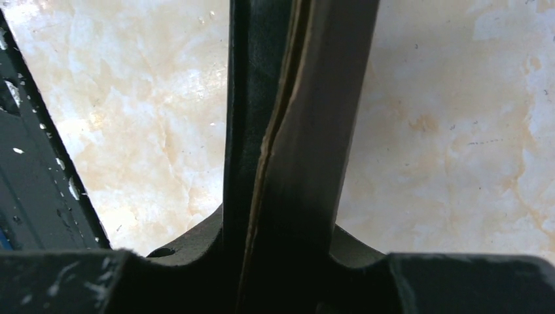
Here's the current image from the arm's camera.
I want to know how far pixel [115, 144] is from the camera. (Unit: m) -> 0.170m.
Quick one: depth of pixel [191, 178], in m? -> 0.172m.
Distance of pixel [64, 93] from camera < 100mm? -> No.
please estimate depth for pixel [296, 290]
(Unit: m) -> 0.066m.
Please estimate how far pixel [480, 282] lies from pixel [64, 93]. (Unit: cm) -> 20.5cm.
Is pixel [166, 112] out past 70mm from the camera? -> Yes.
